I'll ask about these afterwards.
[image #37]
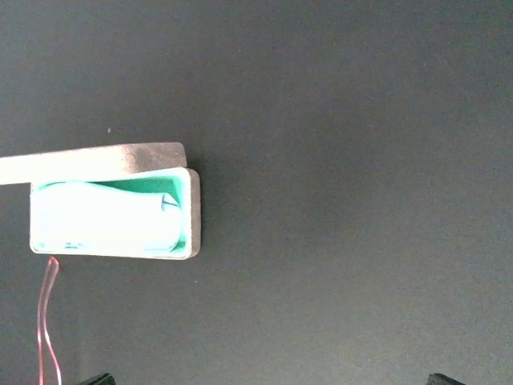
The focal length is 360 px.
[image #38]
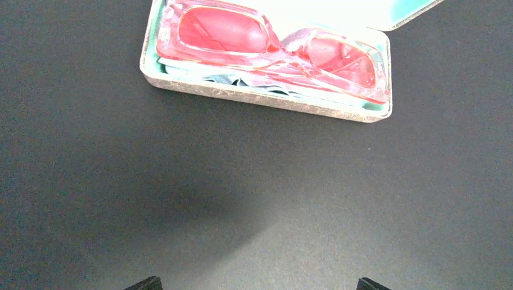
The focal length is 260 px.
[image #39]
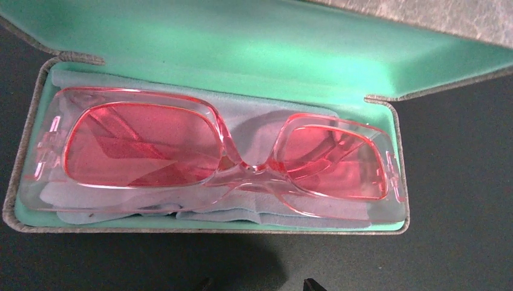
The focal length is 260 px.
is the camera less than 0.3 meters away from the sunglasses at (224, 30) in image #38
yes

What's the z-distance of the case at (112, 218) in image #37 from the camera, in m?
about 0.280 meters

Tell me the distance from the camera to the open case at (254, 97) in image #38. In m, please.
about 0.159 meters

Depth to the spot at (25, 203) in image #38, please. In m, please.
about 0.133 meters

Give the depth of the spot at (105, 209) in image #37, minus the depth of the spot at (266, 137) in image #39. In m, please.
0.172 meters

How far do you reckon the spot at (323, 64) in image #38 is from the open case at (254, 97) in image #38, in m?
about 0.047 meters

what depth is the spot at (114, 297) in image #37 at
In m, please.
about 0.298 meters

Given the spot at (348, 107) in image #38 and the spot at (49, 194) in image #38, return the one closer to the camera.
the spot at (49, 194) in image #38

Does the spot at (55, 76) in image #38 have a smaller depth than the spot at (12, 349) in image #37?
yes

